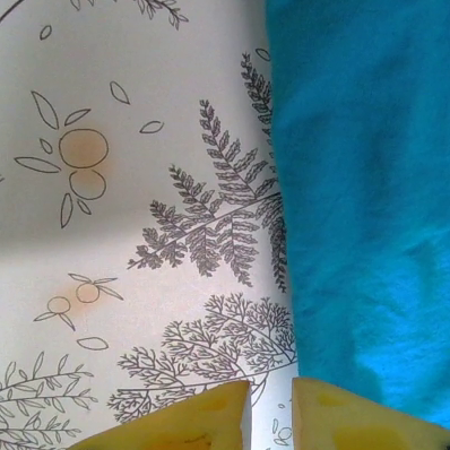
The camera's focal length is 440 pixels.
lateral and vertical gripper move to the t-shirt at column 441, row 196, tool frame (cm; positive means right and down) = (+5.7, -2.1)
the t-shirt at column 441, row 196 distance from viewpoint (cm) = 14.5
